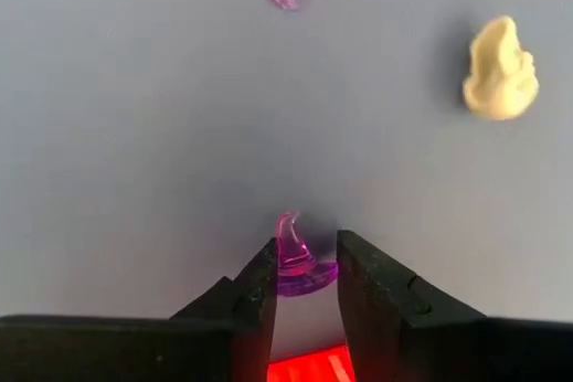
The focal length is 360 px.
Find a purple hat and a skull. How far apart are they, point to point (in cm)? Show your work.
Purple hat: pixel (297, 260), depth ~ 10.8 cm
Skull: pixel (501, 69), depth ~ 8.6 cm
Difference across the image ~ 7.0 cm
Depth difference = 10.8 - 8.6 = 2.2 cm
Straight-line distance = sqrt(difference across the image**2 + depth difference**2) = sqrt(7.0**2 + 2.2**2) = 7.3 cm
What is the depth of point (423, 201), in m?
0.109
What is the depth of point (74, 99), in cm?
8.5
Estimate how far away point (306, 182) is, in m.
0.101
